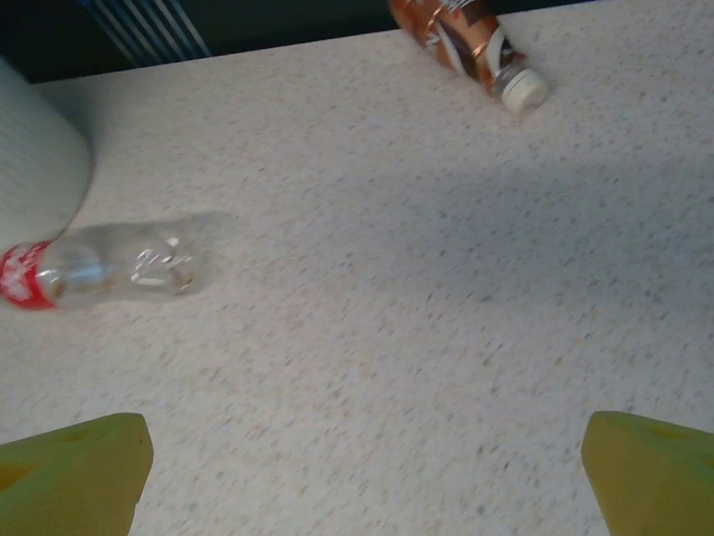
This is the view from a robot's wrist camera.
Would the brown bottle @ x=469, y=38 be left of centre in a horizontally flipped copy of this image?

yes

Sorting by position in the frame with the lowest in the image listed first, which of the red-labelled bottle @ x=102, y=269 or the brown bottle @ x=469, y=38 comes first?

the red-labelled bottle

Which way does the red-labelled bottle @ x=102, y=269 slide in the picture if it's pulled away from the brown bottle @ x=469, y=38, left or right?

left

